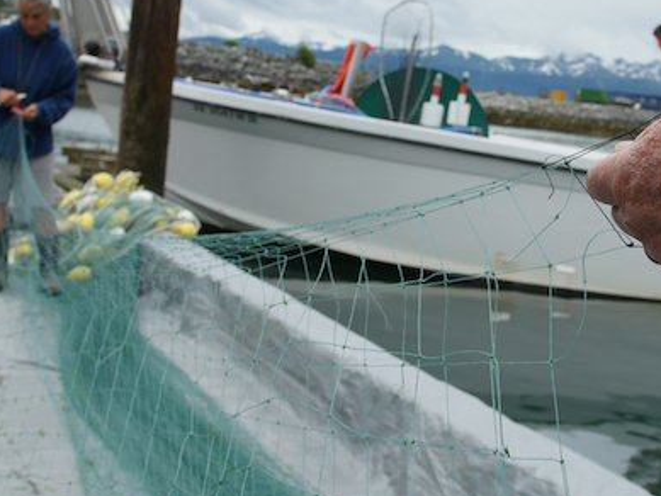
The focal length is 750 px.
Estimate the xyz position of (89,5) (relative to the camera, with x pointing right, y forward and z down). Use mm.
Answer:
(-3391, 10554, -3413)

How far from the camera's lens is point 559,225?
19.7ft

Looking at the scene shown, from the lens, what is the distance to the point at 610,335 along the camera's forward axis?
5.33 m

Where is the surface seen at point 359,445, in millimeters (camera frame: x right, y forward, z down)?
(96, 2487, 638)

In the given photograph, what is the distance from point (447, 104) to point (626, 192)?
22.5 feet

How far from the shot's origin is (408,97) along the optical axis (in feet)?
24.6

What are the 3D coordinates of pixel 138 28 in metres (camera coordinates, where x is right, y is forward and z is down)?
(-1.22, 4.76, -1.40)

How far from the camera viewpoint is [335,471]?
2455mm

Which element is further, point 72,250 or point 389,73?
point 389,73

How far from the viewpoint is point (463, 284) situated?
6.21 metres

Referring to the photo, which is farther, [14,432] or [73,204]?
[73,204]

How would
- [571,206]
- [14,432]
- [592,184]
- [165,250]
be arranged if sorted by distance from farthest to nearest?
[571,206] > [165,250] > [14,432] > [592,184]

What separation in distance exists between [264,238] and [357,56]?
5.92 meters

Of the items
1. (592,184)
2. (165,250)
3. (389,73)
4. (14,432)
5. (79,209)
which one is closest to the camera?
(592,184)

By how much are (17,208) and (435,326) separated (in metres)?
2.61

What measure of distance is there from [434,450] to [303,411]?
661 mm

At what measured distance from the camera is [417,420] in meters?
2.23

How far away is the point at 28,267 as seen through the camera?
3.76 m

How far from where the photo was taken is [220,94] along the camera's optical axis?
678 cm

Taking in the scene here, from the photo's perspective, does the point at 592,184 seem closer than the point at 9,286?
Yes

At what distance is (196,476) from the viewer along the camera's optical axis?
2152mm

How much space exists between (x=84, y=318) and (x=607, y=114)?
48526mm

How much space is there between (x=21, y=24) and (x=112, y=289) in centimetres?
213
